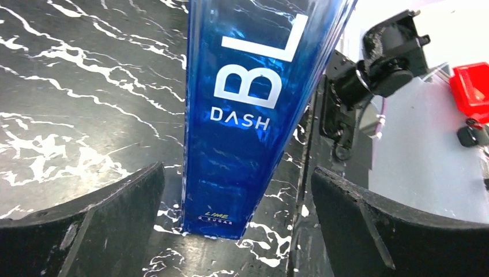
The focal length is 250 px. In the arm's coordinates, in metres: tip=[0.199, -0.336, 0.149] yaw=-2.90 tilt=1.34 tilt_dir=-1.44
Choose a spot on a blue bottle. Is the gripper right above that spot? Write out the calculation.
Blue bottle: pixel (248, 96)
Where the gripper would land: (228, 175)
Error right in the picture ≈ -0.014 m, after correcting for the viewing angle (in raw pixels, the point is right of the landing spot)
Error up in the picture ≈ 0.022 m
Picture right, in the arm's axes = (cos(yaw), sin(yaw)) = (cos(-2.90), sin(-2.90)) = (-0.971, -0.239)
Picture up, in the arm's axes = (-sin(yaw), cos(yaw)) = (0.239, -0.971)
Move = error right * picture right + error up * picture up = -0.014 * (-0.971, -0.239) + 0.022 * (0.239, -0.971) = (0.019, -0.018) m
Target = tip + move = (0.199, -0.336) + (0.019, -0.018) = (0.218, -0.354) m
Length of the move = sqrt(0.019^2 + (-0.018)^2) = 0.026 m
Lined up (within 0.02 m)? 0.026 >= 0.02, so no
